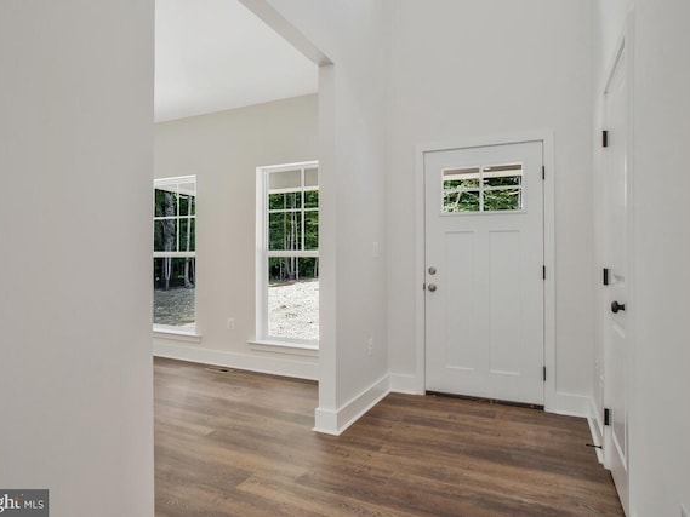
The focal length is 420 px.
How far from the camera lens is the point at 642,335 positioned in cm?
153

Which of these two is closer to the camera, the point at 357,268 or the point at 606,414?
the point at 606,414

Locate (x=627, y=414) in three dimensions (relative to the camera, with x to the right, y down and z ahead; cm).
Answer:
(117, 65, 172)

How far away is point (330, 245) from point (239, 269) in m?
1.98

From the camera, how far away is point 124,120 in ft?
4.45

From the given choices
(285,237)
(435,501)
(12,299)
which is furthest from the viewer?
(285,237)

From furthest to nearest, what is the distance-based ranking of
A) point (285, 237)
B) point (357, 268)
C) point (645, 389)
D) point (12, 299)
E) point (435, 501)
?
point (285, 237), point (357, 268), point (435, 501), point (645, 389), point (12, 299)

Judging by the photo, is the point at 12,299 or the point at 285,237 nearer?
the point at 12,299

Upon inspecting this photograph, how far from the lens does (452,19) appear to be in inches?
135

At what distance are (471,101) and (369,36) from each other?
0.95 m

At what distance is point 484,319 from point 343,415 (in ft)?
4.43

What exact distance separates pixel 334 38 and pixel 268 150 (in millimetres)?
1746

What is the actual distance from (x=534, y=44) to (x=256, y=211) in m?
2.86

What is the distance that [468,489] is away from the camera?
200cm

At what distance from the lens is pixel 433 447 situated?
2457mm

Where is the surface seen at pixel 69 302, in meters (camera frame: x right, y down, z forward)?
(-0.78, 0.12, 1.20)

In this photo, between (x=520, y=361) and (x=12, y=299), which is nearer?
(x=12, y=299)

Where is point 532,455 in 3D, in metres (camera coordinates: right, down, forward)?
(1.06, 1.11, 2.35)

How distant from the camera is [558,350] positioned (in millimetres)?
3084

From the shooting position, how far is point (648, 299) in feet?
4.75

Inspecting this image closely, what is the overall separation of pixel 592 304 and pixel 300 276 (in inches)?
102

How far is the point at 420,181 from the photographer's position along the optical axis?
11.5 ft

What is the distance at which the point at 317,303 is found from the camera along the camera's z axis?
4.27 meters
